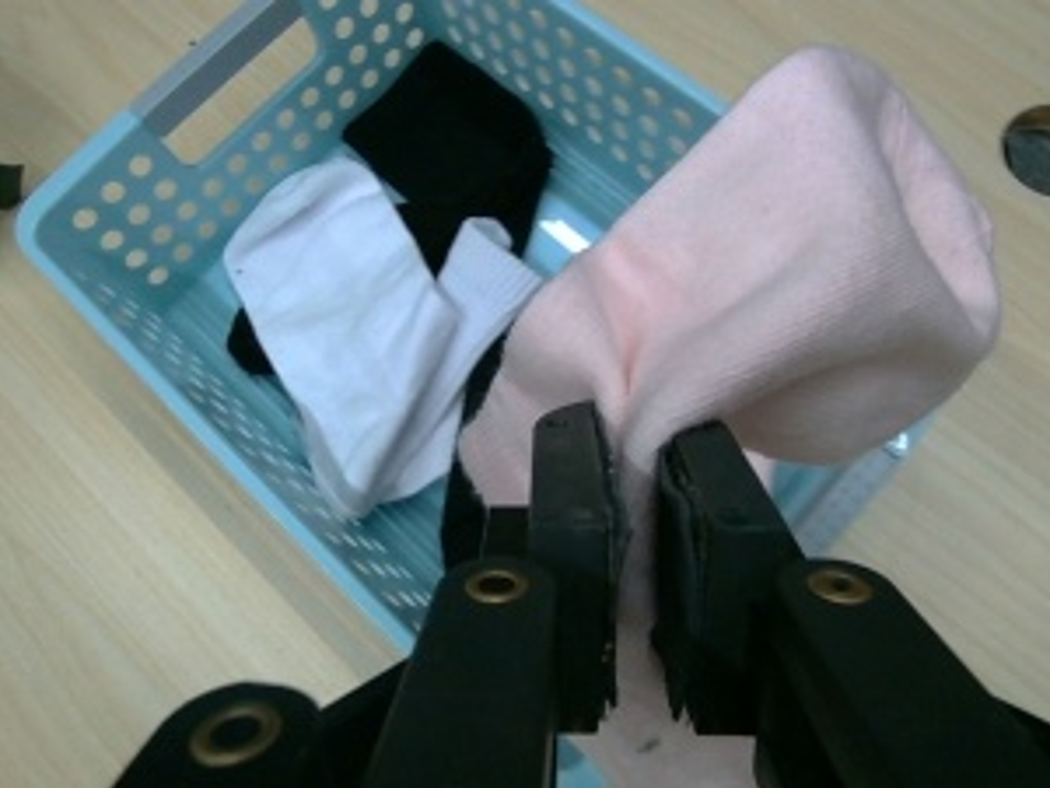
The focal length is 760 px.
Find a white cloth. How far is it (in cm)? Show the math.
Position in the image: (376, 330)
Opposite edges: (275, 366), (520, 262)
Size in pixels = √((520 - 275)² + (366 - 262)²) = 266 px
Actual size ≈ 11.4 cm
Distance = focal length · actual size / size in pixels = 760 · 11.4 / 266 = 32.6 cm
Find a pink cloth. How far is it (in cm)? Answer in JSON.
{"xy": [778, 302], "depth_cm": 9.5}
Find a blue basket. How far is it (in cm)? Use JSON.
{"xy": [131, 218], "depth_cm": 31.1}
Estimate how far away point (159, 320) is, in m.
0.336
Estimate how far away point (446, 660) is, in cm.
6.1
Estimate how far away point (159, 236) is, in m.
0.327
